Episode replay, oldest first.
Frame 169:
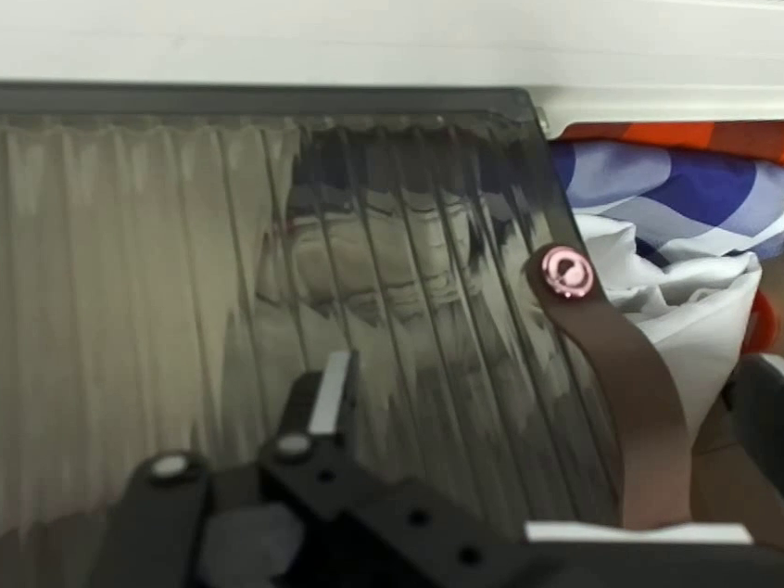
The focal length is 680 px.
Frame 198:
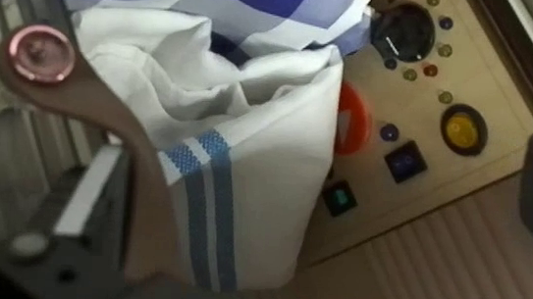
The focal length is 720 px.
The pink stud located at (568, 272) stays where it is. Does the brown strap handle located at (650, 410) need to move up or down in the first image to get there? up
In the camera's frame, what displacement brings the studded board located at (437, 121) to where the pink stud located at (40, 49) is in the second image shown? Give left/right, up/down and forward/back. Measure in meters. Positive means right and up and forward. (-0.144, +0.026, -0.153)
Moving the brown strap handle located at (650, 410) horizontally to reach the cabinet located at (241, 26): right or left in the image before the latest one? left
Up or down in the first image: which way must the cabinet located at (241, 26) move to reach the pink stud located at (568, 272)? down
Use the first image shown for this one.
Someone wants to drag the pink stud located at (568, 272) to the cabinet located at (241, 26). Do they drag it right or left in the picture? left
